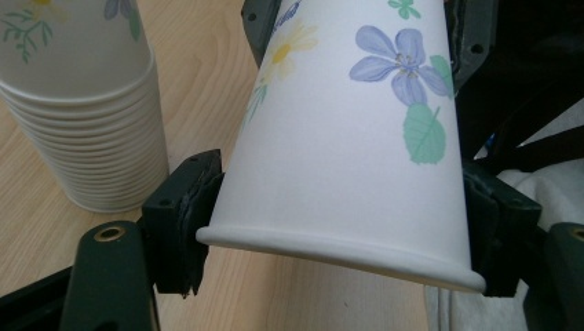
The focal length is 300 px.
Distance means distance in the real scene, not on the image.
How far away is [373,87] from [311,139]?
18 millimetres

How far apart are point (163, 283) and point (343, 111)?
6.0 cm

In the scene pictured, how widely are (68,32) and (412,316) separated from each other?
25.8 cm

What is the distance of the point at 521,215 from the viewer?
0.218ft

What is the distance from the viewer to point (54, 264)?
0.182 m

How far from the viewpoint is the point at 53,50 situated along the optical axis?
0.390 feet

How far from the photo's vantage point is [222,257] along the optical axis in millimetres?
209

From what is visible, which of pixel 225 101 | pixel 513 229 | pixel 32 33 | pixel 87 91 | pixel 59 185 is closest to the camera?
pixel 513 229

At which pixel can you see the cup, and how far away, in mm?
[345, 138], 61 mm

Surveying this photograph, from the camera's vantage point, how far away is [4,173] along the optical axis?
20.9 cm

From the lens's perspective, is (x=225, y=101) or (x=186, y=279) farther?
(x=225, y=101)

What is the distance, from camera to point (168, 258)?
0.072 metres

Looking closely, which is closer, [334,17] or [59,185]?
[334,17]

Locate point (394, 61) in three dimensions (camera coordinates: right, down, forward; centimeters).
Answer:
(2.3, -2.4, 6.8)

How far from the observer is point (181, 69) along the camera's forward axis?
0.316 metres

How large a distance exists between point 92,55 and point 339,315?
0.205 metres

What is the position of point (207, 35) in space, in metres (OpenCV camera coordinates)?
(-0.104, -0.160, 0.364)

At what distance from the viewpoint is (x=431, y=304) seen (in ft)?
0.764
